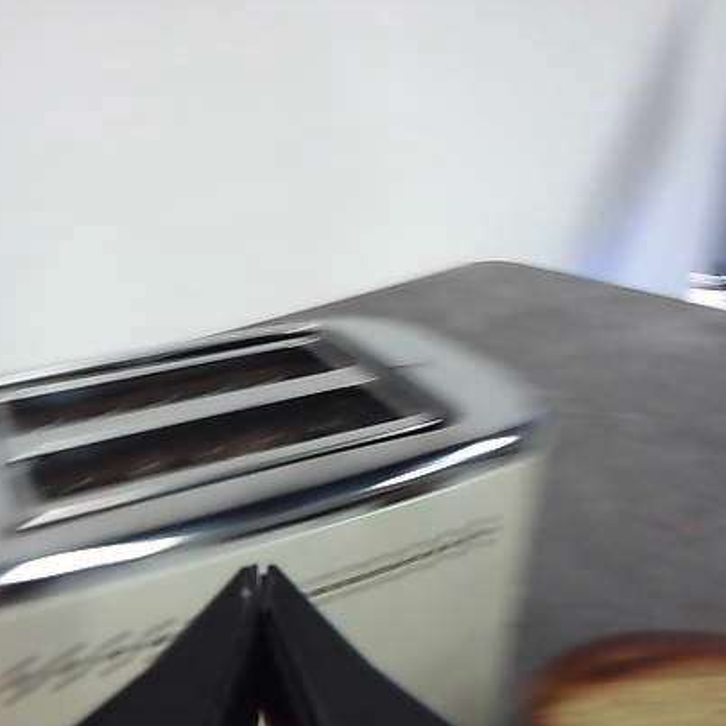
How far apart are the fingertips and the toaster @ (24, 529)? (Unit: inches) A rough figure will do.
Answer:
5 in from the fingertips.
